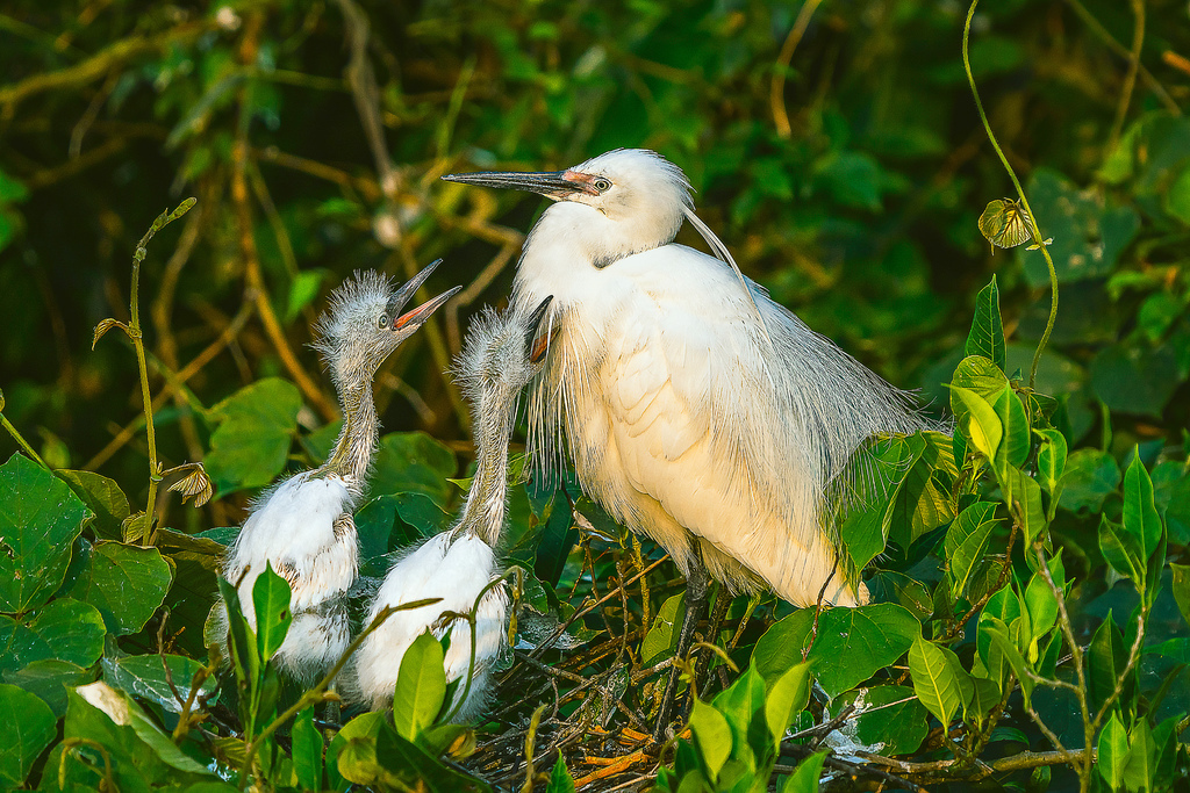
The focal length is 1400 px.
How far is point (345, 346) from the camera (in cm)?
89.0
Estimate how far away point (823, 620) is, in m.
0.722
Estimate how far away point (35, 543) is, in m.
0.703
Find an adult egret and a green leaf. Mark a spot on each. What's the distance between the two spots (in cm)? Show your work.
Adult egret: at (690, 387), depth: about 83.7 cm
Green leaf: at (838, 643), depth: about 71.1 cm
Difference across the image: about 14.7 cm
Depth difference = 83.7 - 71.1 = 12.6 cm
Straight-line distance = sqrt(difference across the image^2 + depth difference^2) = sqrt(14.7^2 + 12.6^2) = 19.4 cm
